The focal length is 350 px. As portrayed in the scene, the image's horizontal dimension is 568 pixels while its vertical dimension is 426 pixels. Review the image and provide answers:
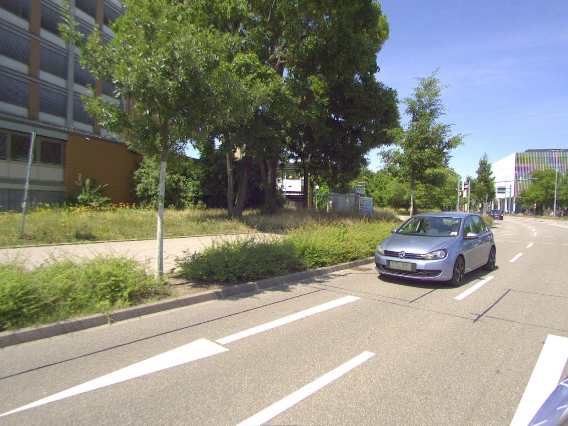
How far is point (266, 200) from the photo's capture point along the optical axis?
1010 inches

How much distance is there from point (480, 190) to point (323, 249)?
85.7 ft

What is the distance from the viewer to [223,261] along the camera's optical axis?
6786mm

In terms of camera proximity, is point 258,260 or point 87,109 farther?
point 258,260

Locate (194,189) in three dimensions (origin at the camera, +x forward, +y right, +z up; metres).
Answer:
(28.33, -7.19, 1.85)

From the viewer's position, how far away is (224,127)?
20.0 feet

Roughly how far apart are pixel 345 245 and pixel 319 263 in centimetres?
113

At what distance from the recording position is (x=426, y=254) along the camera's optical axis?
22.9 ft

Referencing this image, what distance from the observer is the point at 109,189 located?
76.8 ft

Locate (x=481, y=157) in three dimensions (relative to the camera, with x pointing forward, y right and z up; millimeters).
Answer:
(30119, 17053, 4605)

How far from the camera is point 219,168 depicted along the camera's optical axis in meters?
27.5

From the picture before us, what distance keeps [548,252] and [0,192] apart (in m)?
24.2

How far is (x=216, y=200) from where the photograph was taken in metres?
29.3

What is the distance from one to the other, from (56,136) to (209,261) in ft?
59.1

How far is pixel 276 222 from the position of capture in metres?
18.9

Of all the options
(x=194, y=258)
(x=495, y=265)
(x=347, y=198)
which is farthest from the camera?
(x=347, y=198)

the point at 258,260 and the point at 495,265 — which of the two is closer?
the point at 258,260

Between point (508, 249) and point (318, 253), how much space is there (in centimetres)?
913

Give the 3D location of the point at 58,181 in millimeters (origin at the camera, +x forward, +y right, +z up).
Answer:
(20504, -13017, 1726)

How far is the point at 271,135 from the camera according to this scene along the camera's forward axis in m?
16.1

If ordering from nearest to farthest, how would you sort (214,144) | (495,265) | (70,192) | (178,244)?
(495,265), (178,244), (214,144), (70,192)

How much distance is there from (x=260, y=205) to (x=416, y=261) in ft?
78.1

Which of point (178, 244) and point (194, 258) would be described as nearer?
point (194, 258)
